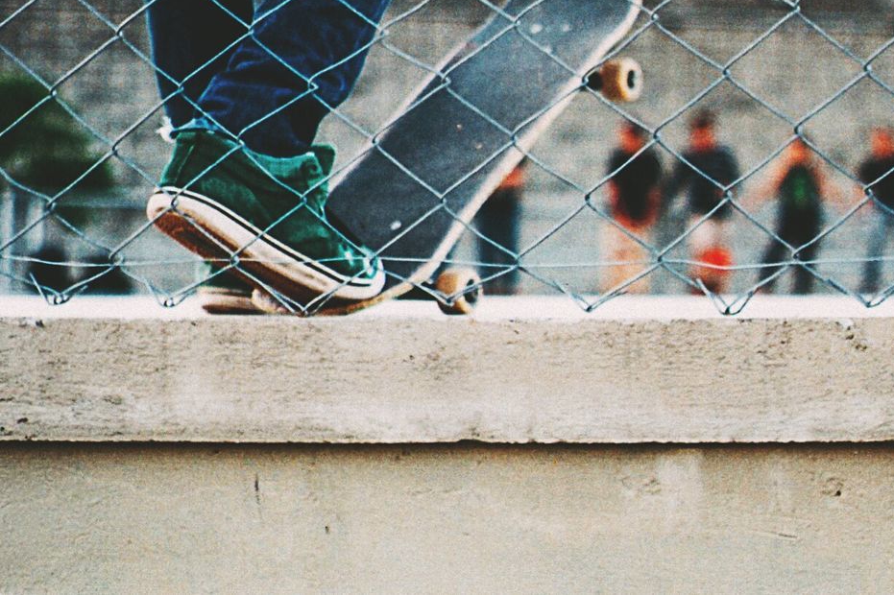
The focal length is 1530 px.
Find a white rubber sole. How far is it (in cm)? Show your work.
Pixel: (251, 249)
Edges: (150, 202), (374, 296)
Size in the image = √((374 − 150)² + (296 − 202)²) = 243 px
Physical size ≈ 27.0 cm
Distance = focal length × physical size / size in the image = 1530 × 27.0 / 243 = 170.0 cm
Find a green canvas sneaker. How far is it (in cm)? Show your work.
Pixel: (261, 217)
Edges: (167, 163), (381, 286)
Size in the image = √((381 − 167)² + (286 − 163)²) = 247 px
Physical size ≈ 27.8 cm
Distance = focal length × physical size / size in the image = 1530 × 27.8 / 247 = 172.2 cm
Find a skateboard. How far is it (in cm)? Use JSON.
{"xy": [478, 126], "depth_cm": 192.8}
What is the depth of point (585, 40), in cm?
197.1
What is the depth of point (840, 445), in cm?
164.1
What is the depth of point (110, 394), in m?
1.645
